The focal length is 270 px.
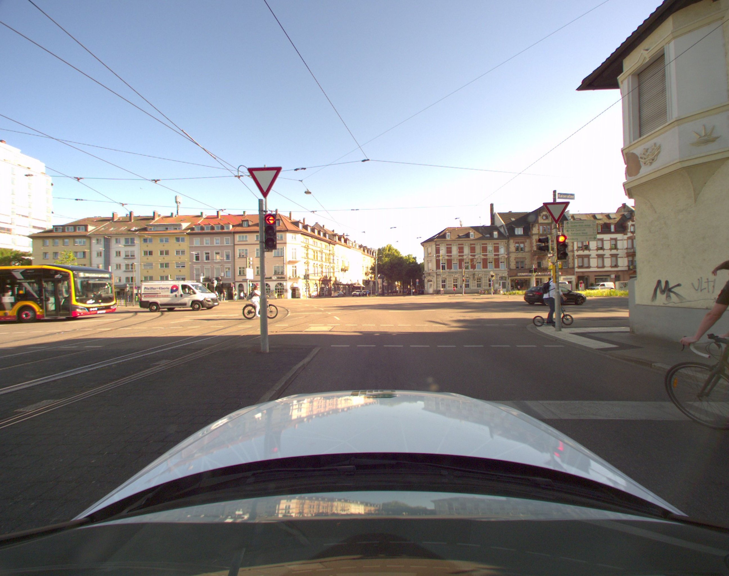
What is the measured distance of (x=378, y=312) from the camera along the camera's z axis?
52.4ft

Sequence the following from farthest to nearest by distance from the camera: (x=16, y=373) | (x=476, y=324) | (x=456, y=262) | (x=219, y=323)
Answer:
(x=456, y=262), (x=219, y=323), (x=476, y=324), (x=16, y=373)

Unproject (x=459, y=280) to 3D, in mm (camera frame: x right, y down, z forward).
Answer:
(18829, -1183, 57451)

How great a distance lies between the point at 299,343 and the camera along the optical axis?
727 centimetres

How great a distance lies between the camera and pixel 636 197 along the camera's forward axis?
749cm

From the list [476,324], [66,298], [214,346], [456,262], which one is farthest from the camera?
[456,262]

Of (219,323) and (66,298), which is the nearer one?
(219,323)

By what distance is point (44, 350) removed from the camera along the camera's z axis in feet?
23.2

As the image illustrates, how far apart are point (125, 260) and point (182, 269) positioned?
12.5 m

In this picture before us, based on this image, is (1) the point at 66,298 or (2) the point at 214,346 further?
(1) the point at 66,298

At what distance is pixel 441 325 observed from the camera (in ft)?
34.3

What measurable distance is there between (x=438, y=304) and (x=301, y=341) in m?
15.8

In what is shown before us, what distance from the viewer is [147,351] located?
6.58 metres

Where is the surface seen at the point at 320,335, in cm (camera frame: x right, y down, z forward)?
(-151, 149, 842)

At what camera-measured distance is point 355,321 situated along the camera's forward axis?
11.8 meters

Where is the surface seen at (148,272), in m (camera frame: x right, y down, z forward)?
(-47.25, -2.84, 58.42)

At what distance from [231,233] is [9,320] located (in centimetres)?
4548

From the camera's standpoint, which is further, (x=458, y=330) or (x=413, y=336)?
(x=458, y=330)

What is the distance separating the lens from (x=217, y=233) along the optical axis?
191 feet

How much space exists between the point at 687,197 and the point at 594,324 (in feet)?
16.1

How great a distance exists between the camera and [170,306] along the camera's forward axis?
65.8ft

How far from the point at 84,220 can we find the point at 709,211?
317ft

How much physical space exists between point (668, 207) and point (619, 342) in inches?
137
